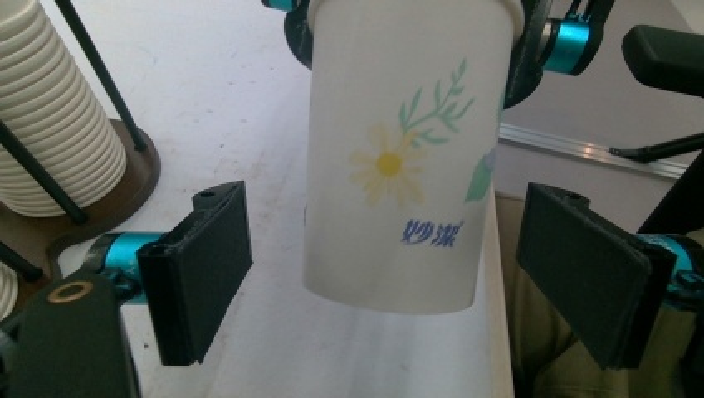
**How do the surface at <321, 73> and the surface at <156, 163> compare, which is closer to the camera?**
The surface at <321, 73>.

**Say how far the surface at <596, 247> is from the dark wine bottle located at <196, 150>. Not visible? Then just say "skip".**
skip

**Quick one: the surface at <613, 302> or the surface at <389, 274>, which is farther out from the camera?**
The surface at <389, 274>.

